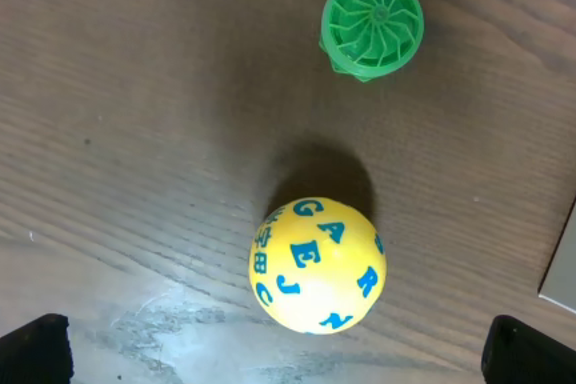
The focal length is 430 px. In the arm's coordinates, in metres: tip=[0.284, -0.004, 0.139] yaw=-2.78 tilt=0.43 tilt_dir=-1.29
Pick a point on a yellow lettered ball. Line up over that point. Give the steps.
Yellow lettered ball: pixel (318, 266)
Where the gripper would land: (260, 255)
Error right in the picture: about 0.024 m
Error up in the picture: about -0.003 m
Picture right, in the arm's axes = (cos(yaw), sin(yaw)) = (cos(-2.78), sin(-2.78)) = (-0.935, -0.354)
Picture up, in the arm's axes = (-sin(yaw), cos(yaw)) = (0.354, -0.935)
Move = error right * picture right + error up * picture up = 0.024 * (-0.935, -0.354) + (-0.003) * (0.354, -0.935) = (-0.024, -0.006) m
Goal = tip + move = (0.284, -0.004) + (-0.024, -0.006) = (0.260, -0.010) m
Length of the move = sqrt((-0.024)^2 + (-0.006)^2) = 0.025 m
Lined up to begin with (within 0.02 m)? 0.025 >= 0.02, so no
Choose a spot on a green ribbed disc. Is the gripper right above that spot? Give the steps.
Green ribbed disc: pixel (371, 26)
Where the gripper would land: (260, 255)
Error right in the picture: about 0.054 m
Error up in the picture: about 0.111 m
Picture right, in the arm's axes = (cos(yaw), sin(yaw)) = (cos(-2.78), sin(-2.78)) = (-0.935, -0.354)
Picture up, in the arm's axes = (-sin(yaw), cos(yaw)) = (0.354, -0.935)
Move = error right * picture right + error up * picture up = 0.054 * (-0.935, -0.354) + 0.111 * (0.354, -0.935) = (-0.011, -0.123) m
Goal = tip + move = (0.284, -0.004) + (-0.011, -0.123) = (0.273, -0.127) m
Length of the move = sqrt((-0.011)^2 + (-0.123)^2) = 0.123 m
Lined up (within 0.02 m)? 0.123 >= 0.02, so no
